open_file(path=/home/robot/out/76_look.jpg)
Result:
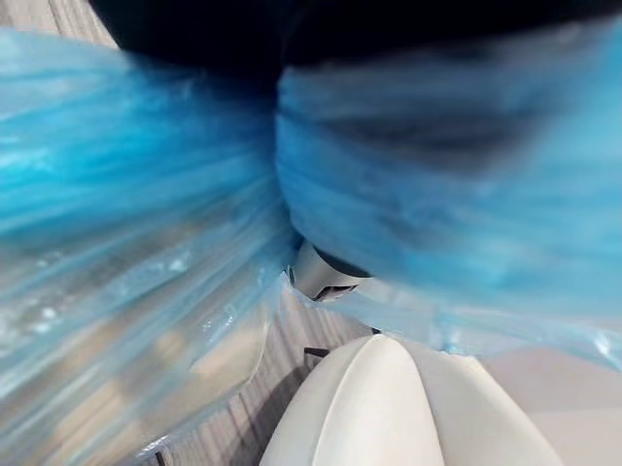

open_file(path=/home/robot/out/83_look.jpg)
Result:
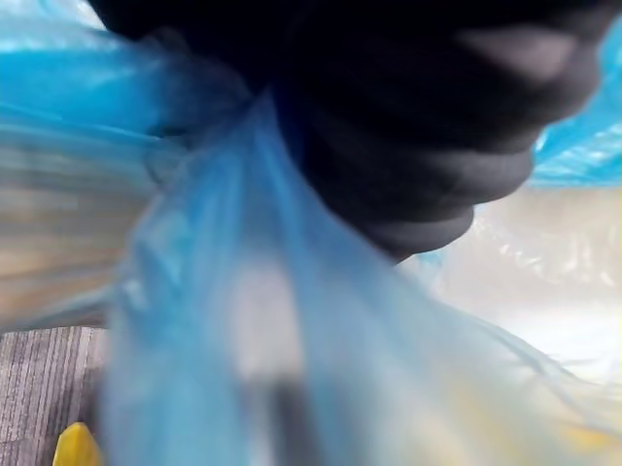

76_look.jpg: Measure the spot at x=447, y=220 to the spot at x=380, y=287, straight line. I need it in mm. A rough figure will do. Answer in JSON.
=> {"estimate_mm": 38}
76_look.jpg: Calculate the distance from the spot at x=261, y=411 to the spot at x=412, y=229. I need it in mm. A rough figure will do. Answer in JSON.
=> {"estimate_mm": 853}
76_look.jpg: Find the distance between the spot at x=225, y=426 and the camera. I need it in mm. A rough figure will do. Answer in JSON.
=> {"estimate_mm": 703}
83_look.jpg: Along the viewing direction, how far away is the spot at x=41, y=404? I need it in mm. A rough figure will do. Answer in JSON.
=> {"estimate_mm": 443}
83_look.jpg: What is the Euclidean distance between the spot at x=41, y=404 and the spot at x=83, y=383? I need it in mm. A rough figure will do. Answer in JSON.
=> {"estimate_mm": 57}
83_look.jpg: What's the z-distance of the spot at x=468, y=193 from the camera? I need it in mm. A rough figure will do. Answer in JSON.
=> {"estimate_mm": 68}
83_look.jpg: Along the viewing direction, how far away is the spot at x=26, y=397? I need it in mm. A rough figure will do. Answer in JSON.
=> {"estimate_mm": 433}
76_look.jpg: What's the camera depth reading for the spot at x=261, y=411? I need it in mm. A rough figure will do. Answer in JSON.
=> {"estimate_mm": 794}
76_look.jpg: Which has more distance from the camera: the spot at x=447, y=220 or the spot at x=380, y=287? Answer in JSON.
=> {"estimate": "spot at x=380, y=287"}
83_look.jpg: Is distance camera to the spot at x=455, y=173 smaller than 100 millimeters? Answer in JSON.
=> {"estimate": true}
